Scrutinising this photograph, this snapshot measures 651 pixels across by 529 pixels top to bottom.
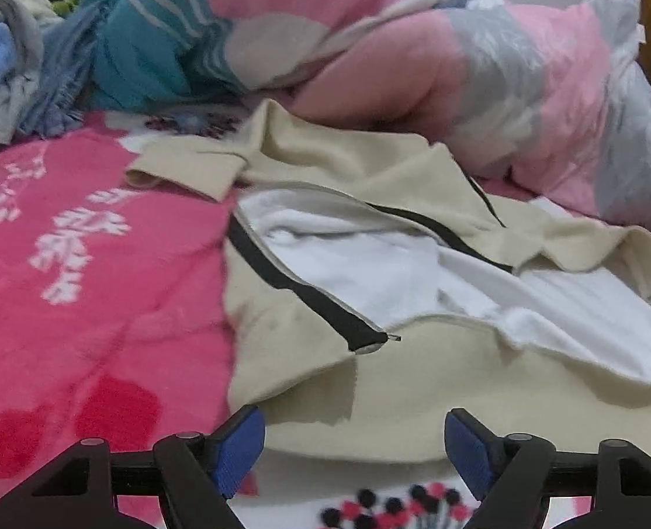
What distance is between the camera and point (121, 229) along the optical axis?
1.063ft

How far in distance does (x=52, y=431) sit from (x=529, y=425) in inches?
10.98

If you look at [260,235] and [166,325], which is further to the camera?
[260,235]

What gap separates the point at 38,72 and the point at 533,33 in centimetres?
63.4

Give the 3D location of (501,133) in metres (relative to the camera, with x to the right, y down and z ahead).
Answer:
(0.223, -0.175, 0.522)

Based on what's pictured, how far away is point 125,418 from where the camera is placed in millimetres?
196

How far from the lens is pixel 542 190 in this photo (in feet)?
2.03

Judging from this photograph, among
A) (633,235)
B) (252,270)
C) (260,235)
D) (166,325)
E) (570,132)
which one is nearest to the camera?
(166,325)

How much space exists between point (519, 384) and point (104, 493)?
261mm

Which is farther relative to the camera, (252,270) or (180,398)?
(252,270)

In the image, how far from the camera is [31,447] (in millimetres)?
171

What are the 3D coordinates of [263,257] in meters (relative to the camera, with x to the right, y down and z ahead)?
(-0.042, -0.005, 0.302)

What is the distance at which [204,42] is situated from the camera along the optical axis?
1.571ft

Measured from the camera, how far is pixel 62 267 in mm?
271

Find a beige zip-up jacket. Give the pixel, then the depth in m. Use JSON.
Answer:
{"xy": [411, 255], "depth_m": 0.345}

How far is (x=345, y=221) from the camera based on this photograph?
373 mm

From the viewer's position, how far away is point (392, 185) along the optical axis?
16.31 inches

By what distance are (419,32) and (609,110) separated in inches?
13.84
